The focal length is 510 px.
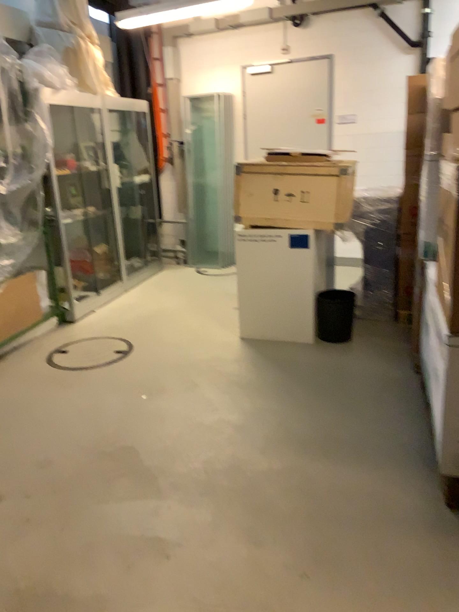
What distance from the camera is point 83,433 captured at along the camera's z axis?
112 inches

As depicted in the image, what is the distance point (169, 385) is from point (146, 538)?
1.37 metres

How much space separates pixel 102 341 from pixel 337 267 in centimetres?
213

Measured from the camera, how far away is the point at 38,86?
413 centimetres

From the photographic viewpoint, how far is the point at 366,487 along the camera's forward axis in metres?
2.28

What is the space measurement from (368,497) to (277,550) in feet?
1.65

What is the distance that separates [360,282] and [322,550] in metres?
2.84

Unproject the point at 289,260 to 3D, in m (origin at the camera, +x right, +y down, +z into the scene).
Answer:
(0.45, -0.29, 3.82)

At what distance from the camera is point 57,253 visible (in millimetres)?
4574

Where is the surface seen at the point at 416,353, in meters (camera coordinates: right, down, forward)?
(1.13, 0.33, 3.07)

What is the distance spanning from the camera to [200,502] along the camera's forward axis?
2234mm

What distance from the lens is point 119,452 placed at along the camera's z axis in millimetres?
2635

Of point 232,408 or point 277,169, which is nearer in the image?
point 232,408

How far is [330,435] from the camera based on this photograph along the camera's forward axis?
2.69 meters

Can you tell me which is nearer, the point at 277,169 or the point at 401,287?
the point at 277,169

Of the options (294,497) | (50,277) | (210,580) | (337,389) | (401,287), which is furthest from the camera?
(50,277)

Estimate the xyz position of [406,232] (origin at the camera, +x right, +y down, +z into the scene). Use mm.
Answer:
(1367, -518, 3926)

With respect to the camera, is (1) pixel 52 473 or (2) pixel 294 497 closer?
(2) pixel 294 497

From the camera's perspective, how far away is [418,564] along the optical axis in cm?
186

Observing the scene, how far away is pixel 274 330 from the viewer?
3.97 metres

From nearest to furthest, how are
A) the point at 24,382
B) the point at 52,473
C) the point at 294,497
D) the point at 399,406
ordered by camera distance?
the point at 294,497 → the point at 52,473 → the point at 399,406 → the point at 24,382

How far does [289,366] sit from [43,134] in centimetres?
280

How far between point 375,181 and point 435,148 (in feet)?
3.98
